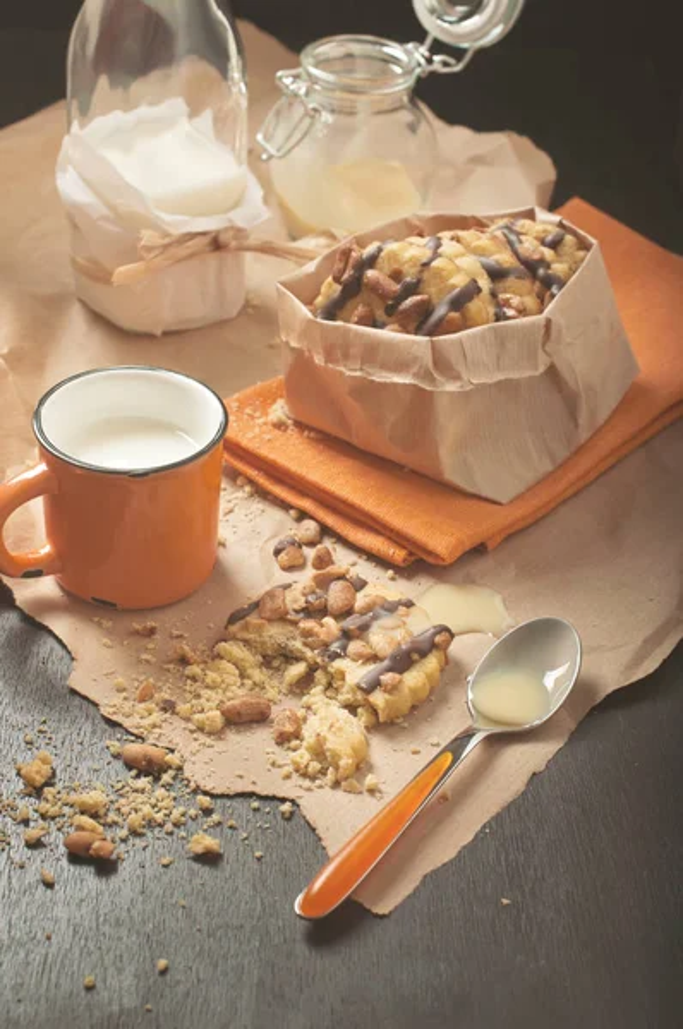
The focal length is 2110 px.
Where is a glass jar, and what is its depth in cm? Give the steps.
Position in the image: (349, 136)
Endpoints: (333, 228), (368, 36)
Size in the image = √((368 − 333)² + (228 − 36)²) = 195 px
Physical size ≈ 8.1 cm
Depth = focal length × physical size / size in the image = 2110 × 8.1 / 195 = 87.6 cm
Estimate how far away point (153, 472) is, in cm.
66.3
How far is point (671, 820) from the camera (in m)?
0.633
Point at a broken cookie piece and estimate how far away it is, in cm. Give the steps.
Position in the image: (330, 743)
Endpoints: (328, 781), (337, 705)
Size in the image = √((337 − 328)² + (781 − 705)²) = 77 px
Physical size ≈ 2.3 cm
Depth = focal length × physical size / size in the image = 2110 × 2.3 / 77 = 63.0 cm
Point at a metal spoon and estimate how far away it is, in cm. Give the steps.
Position in the image: (393, 820)
Endpoints: (301, 916), (568, 625)
Size in the image = √((568 − 301)² + (916 − 625)²) = 395 px
Physical size ≈ 11.8 cm
Depth = focal length × physical size / size in the image = 2110 × 11.8 / 395 = 63.0 cm
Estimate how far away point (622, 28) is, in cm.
110.8
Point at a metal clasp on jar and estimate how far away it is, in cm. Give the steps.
Position in the image: (282, 112)
Endpoints: (270, 160), (302, 72)
Size in the image = √((302 − 270)² + (160 − 72)²) = 94 px
Physical size ≈ 3.9 cm
Depth = focal length × physical size / size in the image = 2110 × 3.9 / 94 = 87.5 cm
